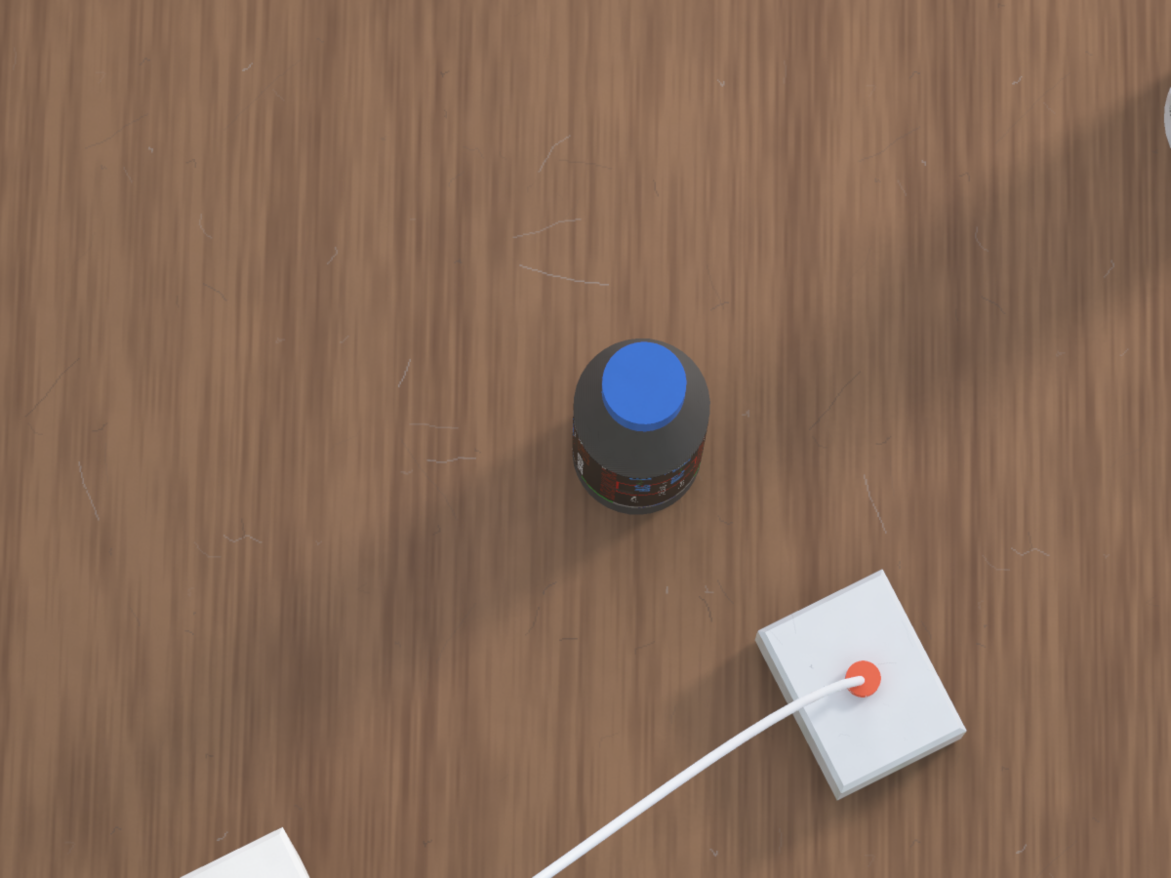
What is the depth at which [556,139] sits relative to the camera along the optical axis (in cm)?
162.9

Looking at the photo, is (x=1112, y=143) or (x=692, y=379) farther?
(x=1112, y=143)

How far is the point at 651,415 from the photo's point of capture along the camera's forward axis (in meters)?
1.482

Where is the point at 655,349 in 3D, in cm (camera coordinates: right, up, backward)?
(2.5, 3.2, -148.6)

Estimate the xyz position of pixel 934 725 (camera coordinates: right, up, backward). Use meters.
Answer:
(0.130, -0.107, -1.558)

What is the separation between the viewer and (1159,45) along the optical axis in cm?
163.9

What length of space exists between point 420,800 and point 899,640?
191mm

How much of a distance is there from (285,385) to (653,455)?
0.175m

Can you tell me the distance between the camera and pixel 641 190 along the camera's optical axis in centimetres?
162.6

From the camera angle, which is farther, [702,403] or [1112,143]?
[1112,143]

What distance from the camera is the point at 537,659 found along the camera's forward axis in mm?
1589

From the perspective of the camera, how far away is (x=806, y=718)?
1.559 metres

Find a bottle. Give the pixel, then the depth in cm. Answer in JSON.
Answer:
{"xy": [639, 425], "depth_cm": 148.4}

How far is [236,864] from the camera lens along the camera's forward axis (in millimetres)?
1463

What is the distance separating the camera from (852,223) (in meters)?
1.624

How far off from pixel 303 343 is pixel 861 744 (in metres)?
0.266

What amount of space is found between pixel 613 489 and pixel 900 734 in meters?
0.141

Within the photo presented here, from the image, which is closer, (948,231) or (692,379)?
(692,379)
